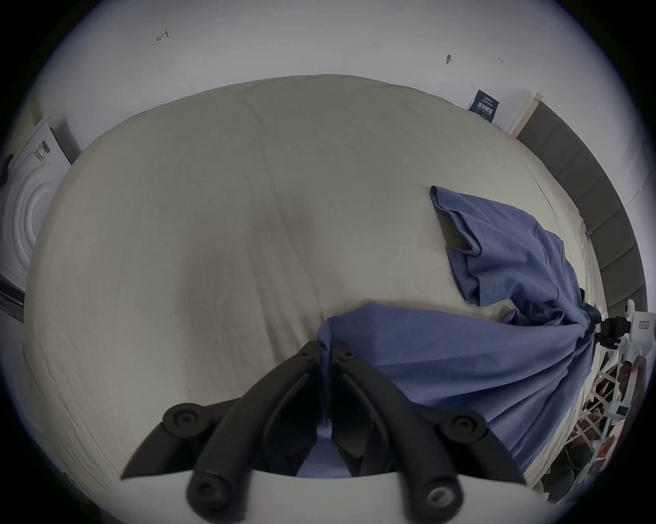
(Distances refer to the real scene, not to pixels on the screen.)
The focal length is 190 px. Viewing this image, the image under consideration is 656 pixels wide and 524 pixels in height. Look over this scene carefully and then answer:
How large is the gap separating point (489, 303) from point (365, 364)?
139 mm

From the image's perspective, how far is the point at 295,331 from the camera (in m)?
0.122

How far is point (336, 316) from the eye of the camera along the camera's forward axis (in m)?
0.124

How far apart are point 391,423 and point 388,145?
282mm

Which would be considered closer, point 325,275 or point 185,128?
point 325,275

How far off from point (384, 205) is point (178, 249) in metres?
0.192

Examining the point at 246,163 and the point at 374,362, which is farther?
the point at 246,163

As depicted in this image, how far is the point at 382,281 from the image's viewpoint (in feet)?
0.466

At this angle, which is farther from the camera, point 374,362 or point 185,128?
point 185,128

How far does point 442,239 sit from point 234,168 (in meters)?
0.227

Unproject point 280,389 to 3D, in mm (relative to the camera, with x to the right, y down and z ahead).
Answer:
(-18, 49, 63)

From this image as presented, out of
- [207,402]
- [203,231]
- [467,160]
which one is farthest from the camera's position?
[467,160]

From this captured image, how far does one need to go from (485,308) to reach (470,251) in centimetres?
6.0

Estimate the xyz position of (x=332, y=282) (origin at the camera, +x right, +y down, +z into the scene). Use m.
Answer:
(0.003, 0.015, 0.138)

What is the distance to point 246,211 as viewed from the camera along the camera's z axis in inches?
6.14

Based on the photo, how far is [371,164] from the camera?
0.652 feet

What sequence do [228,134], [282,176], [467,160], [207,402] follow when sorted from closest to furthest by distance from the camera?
[207,402], [282,176], [228,134], [467,160]

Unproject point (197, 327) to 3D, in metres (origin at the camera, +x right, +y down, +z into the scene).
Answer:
(-0.094, 0.046, 0.114)

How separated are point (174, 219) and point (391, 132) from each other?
1.005 feet

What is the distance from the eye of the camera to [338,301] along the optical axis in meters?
0.133

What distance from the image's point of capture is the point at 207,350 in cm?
10.9

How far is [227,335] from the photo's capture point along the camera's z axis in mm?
115

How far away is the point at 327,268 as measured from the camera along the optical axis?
14.2 cm
